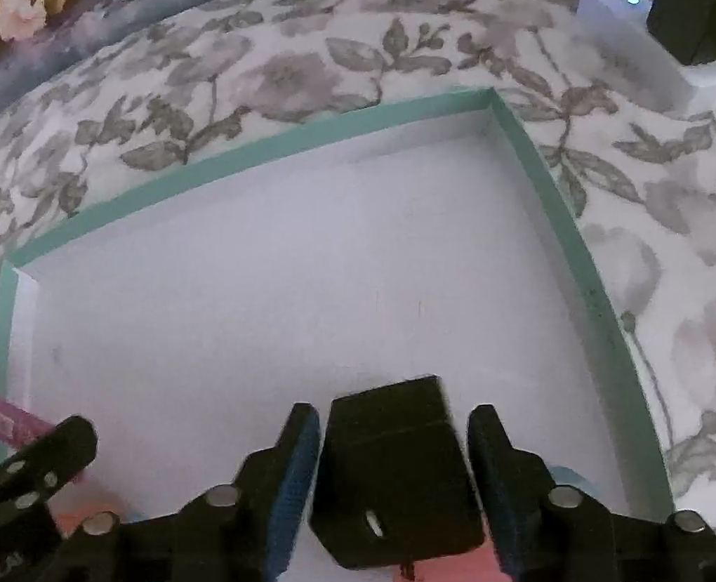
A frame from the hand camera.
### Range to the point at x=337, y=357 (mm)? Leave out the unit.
167

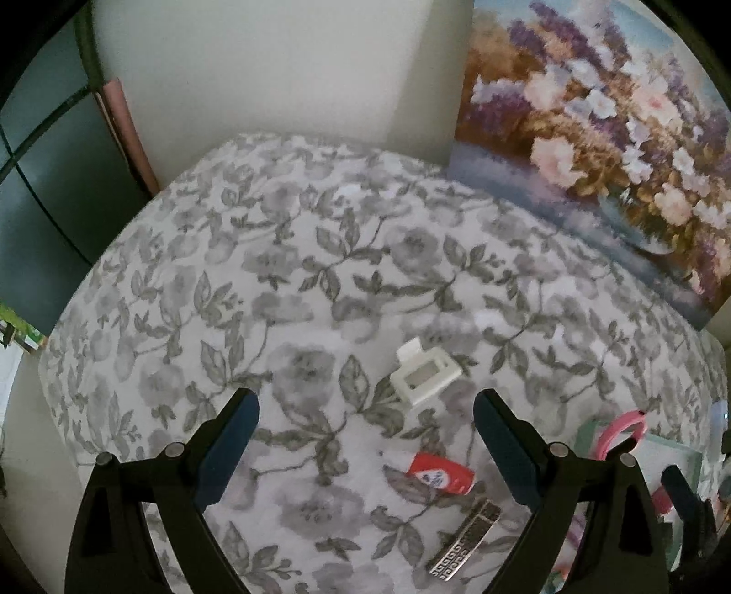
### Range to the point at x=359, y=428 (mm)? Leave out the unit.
221

